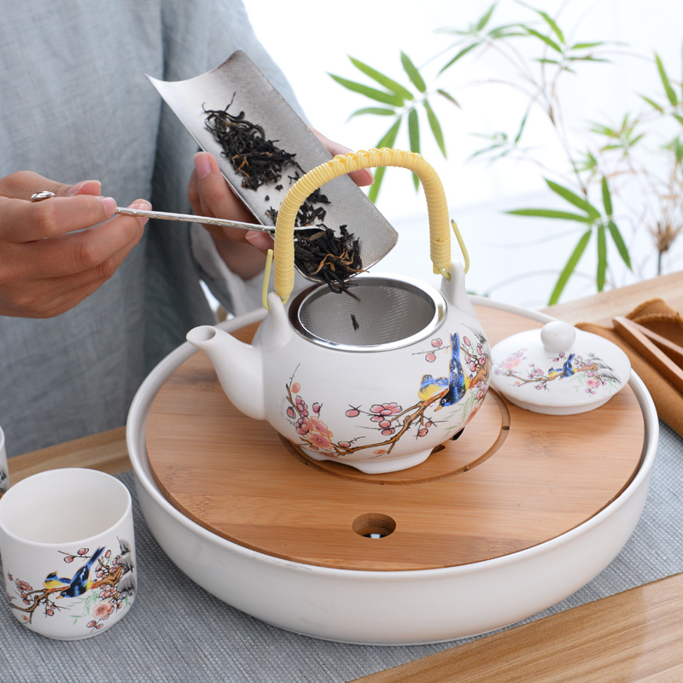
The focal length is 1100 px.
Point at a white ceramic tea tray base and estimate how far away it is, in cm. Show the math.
Position in the image: (388, 592)
Edges: (161, 545), (601, 567)
Span in pixels = √((601 − 161)² + (567 − 545)²) = 441 px
True span ≈ 22.3 cm
Depth = focal length × true span ÷ span in pixels = 1100 × 22.3 ÷ 441 = 55.6 cm
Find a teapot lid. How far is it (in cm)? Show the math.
Position in the image: (557, 370)
Edges: (493, 368), (629, 371)
Span in pixels = √((629 − 493)² + (371 − 368)²) = 136 px
True span ≈ 8.4 cm
Depth = focal length × true span ÷ span in pixels = 1100 × 8.4 ÷ 136 = 67.9 cm
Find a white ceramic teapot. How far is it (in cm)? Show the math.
Position in the image: (361, 350)
Edges: (287, 437), (458, 237)
Span in pixels = √((458 − 287)² + (437 − 237)²) = 263 px
True span ≈ 14.3 cm
Depth = focal length × true span ÷ span in pixels = 1100 × 14.3 ÷ 263 = 59.8 cm
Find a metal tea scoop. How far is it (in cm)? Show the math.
Position in the image: (187, 216)
Edges: (31, 195), (318, 231)
Span in pixels = √((318 − 31)² + (231 − 195)²) = 289 px
True span ≈ 16.4 cm
Depth = focal length × true span ÷ span in pixels = 1100 × 16.4 ÷ 289 = 62.4 cm
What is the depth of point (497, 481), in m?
0.61
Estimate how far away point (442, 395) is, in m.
0.59
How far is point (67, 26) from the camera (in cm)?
86.2
